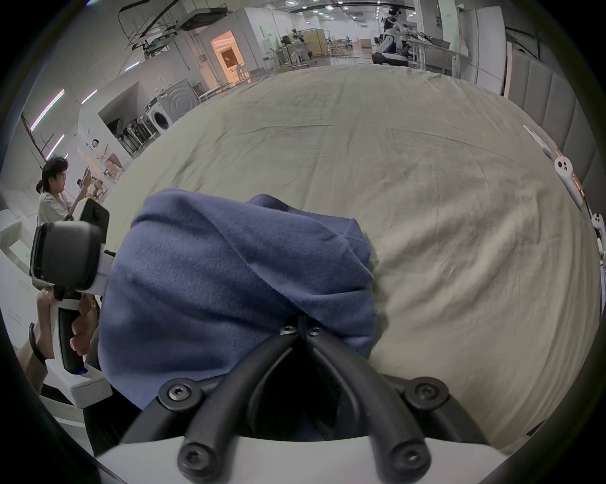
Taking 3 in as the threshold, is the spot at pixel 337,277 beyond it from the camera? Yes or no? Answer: Yes
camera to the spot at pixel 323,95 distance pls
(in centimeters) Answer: 29.0
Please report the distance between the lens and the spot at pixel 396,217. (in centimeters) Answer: 12.7
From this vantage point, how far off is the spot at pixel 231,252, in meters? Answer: 0.096
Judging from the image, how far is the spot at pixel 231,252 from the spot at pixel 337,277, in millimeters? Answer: 60
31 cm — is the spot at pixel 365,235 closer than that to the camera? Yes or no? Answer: Yes
